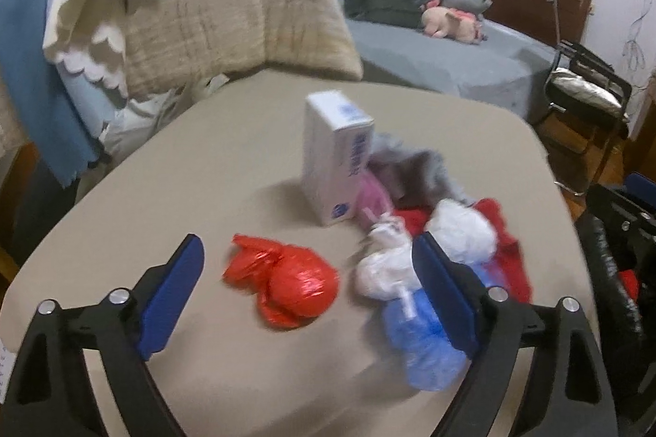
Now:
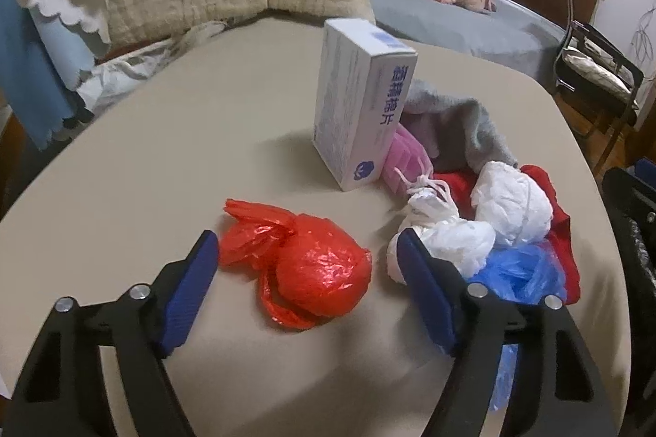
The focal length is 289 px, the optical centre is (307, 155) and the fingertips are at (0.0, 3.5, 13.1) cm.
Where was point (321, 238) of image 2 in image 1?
[303, 260]
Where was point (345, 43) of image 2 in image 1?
[318, 116]
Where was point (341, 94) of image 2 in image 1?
[318, 154]
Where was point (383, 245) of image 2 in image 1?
[354, 267]
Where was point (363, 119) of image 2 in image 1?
[334, 173]
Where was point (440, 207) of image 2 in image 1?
[393, 238]
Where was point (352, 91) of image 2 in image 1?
[325, 153]
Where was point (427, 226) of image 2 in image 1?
[383, 252]
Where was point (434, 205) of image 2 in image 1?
[388, 237]
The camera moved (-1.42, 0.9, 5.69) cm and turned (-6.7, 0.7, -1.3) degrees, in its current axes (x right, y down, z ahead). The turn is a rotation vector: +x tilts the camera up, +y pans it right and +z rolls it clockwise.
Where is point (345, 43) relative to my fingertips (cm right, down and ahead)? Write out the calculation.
Same point in image 1: (318, 116)
Lens distortion: too large to triangulate
Depth by eye ≈ 15.0 cm
Right of the camera ≈ 2.1 cm
Down from the camera ≈ -6.2 cm
From the fingertips = (right, down, depth) − fingertips = (2.1, -6.2, 15.0) − (0.0, 3.5, 13.1) = (2.1, -9.7, 1.9) cm
Would the fingertips close on that exact spot? no
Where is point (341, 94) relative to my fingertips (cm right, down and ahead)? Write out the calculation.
Same point in image 1: (318, 154)
Lens distortion: small
Without the rotation = (318, 154) rotated by (6.7, -0.7, 1.3) degrees = (315, 120)
Disparity in x = 315 − 341 = -26 px
Pixels from centre = 315 − 307 = 8 px
Depth = (focal length × move right − pixels from centre × move ahead) ÷ disparity = (289 × (-1.42) − 8 × 5.69) ÷ (-26) = (-410.38 − 45.52) ÷ (-26) = -455.9 ÷ (-26) = 17.5 cm
Right of the camera = (x − centre x) × depth ÷ focal length = (341 − 307) × 17.5 ÷ 289 = 2.1 cm
Down from the camera = (y − centre y) × depth ÷ focal length = (94 − 155) × 17.5 ÷ 289 = -3.7 cm
From the fingertips = (right, down, depth) − fingertips = (2.1, -3.7, 17.5) − (0.0, 3.5, 13.1) = (2.1, -7.2, 4.4) cm
Would the fingertips close on that exact spot? no
